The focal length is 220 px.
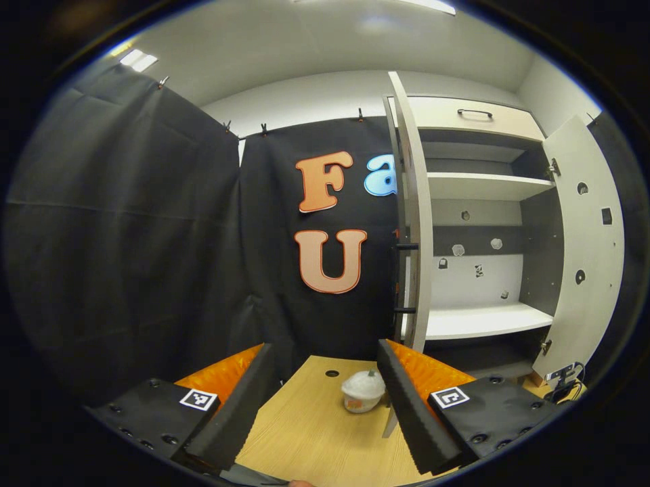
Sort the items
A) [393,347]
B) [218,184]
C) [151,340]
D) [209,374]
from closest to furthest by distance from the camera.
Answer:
1. [209,374]
2. [393,347]
3. [151,340]
4. [218,184]

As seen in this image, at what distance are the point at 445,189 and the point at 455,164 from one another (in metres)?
0.207

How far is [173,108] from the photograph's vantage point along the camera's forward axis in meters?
0.563

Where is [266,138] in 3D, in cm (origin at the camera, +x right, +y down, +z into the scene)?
(-32.4, -66.2, 104.4)

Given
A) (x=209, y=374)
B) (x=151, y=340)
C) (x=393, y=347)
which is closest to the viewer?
(x=209, y=374)

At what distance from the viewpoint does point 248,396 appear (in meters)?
0.078

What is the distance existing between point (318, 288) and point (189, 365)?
0.674 meters

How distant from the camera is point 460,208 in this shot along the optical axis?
65.6 centimetres

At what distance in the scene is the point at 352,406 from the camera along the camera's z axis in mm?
439

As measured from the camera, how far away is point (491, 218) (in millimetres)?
620

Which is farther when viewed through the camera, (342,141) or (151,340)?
(342,141)

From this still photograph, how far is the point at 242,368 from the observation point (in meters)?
0.098

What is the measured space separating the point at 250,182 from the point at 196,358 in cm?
96.1

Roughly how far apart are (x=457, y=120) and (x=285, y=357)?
1.320 m

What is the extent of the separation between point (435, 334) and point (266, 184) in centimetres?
101.2

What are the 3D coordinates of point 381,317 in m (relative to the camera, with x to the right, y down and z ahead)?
(0.248, 0.368, 0.873)

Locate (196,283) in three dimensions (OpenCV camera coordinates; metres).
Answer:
(-0.493, 0.171, 0.709)

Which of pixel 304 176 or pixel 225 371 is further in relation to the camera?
pixel 304 176

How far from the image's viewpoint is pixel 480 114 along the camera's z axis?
1.321ft

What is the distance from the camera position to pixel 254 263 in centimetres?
101.0

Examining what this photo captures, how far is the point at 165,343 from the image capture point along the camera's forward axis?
1.711 ft

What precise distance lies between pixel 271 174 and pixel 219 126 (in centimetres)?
42.8

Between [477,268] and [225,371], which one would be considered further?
[477,268]
